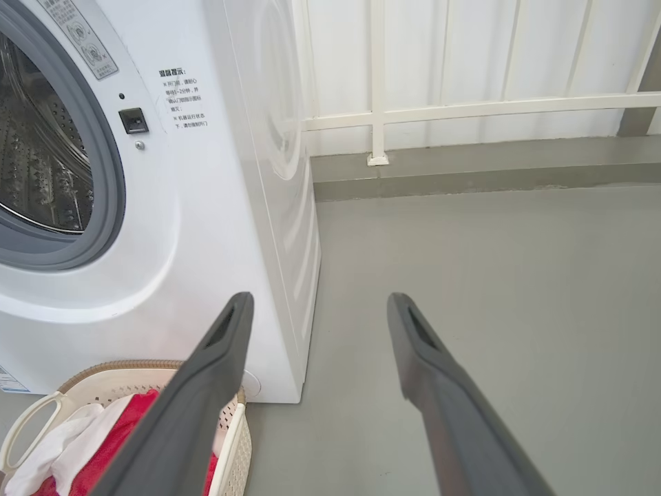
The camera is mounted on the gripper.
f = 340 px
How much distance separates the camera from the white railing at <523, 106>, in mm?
around 1189 mm
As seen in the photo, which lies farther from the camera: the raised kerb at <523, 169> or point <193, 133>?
the raised kerb at <523, 169>
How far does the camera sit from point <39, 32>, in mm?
around 277 mm
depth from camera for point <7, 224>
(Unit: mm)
around 456 mm
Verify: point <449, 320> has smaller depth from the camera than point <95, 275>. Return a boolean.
false
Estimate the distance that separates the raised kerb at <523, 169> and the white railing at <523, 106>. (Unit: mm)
around 224 mm
